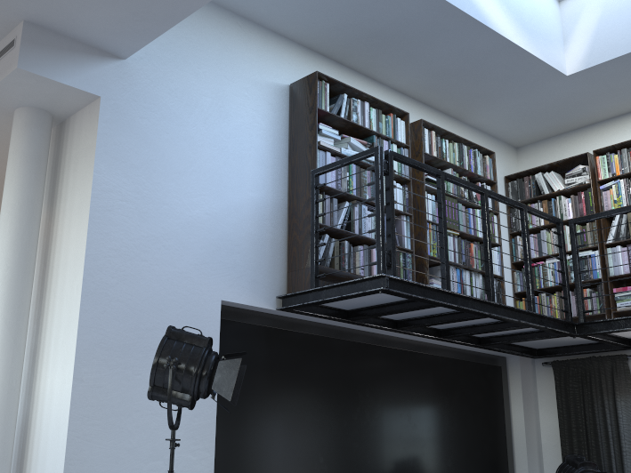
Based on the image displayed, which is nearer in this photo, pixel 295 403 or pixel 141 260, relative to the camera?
pixel 141 260

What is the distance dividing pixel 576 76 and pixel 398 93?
4.76 feet

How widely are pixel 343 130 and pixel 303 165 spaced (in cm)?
58

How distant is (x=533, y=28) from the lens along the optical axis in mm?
6312

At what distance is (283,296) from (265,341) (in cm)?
34

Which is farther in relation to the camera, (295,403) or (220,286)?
(295,403)

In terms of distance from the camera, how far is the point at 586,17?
6.53 meters

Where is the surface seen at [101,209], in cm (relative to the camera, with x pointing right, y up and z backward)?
(-125, 16, -452)

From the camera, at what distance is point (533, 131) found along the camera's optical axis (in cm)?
762

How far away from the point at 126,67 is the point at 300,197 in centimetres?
149

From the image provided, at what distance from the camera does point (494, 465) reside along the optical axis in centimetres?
687

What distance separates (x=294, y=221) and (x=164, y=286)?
116cm

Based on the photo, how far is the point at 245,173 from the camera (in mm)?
5371

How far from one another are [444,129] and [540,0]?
4.25 ft

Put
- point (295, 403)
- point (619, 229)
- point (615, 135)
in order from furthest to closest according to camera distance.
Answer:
point (615, 135), point (619, 229), point (295, 403)

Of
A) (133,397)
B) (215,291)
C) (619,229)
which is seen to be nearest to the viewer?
(133,397)

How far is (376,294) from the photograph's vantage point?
17.0 feet

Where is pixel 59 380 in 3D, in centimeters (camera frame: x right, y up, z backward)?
(-141, -80, -431)

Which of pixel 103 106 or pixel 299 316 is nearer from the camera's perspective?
pixel 103 106

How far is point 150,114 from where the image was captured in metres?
4.91

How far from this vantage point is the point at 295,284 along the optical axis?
5.37 meters

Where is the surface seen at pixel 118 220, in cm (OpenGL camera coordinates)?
(-116, 10, -459)

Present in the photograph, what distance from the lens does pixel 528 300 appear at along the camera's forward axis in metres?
5.86
